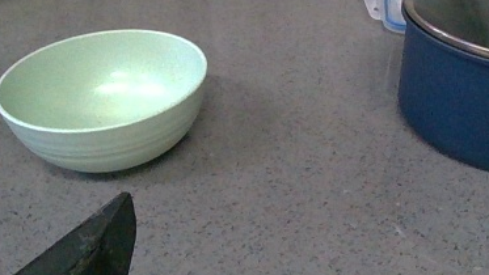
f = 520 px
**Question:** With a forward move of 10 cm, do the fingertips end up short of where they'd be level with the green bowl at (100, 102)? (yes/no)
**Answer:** Yes

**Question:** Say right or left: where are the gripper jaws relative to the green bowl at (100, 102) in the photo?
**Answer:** Right

